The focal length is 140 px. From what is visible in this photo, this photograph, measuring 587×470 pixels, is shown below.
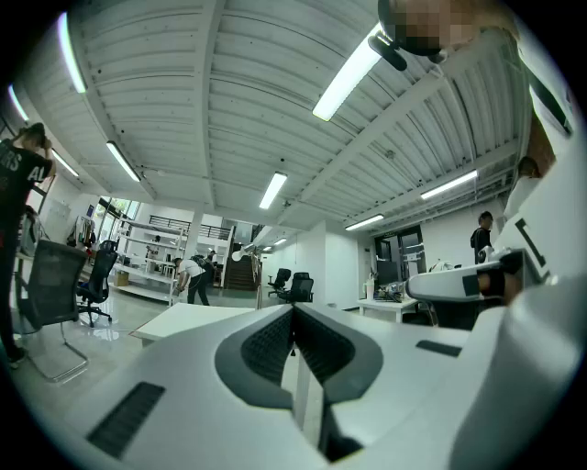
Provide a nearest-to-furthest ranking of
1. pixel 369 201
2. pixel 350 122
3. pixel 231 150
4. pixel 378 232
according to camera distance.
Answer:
pixel 350 122 < pixel 231 150 < pixel 369 201 < pixel 378 232

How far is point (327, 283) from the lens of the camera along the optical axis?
3906 millimetres

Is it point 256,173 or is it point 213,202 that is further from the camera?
point 213,202

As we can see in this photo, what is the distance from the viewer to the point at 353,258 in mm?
4591

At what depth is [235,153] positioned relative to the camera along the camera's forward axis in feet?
6.794

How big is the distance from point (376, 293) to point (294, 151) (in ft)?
8.017

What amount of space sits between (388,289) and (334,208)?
2.787 metres

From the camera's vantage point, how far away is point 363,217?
3.928 meters

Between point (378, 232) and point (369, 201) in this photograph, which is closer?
point (369, 201)

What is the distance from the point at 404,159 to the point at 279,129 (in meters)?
2.151

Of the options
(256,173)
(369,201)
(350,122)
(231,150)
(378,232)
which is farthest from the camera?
(378,232)

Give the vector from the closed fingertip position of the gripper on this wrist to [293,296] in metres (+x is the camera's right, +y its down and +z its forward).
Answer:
(0.006, 1.493, 3.163)

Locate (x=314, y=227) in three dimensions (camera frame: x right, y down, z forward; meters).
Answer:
(0.773, -0.278, 4.888)

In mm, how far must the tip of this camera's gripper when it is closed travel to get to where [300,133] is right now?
2192

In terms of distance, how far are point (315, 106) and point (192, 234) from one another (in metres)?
4.040

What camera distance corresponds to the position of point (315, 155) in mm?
2094

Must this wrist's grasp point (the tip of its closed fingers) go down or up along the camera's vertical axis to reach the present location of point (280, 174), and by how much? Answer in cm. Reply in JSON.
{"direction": "up", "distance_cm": 97.1}

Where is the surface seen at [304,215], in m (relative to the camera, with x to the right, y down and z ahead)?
(0.401, -0.635, 4.401)

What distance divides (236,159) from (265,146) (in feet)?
2.061

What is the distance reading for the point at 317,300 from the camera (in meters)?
3.985

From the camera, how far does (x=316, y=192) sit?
10.260ft

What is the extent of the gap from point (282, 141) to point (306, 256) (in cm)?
388.4

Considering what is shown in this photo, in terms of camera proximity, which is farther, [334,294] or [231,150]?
[334,294]

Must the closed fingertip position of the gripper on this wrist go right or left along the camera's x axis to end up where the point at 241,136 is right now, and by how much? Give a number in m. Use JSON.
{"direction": "left", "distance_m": 0.767}

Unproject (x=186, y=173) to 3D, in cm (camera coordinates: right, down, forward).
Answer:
(-226.4, -130.9, 239.8)

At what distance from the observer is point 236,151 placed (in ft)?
6.672

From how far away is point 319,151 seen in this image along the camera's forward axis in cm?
200.8
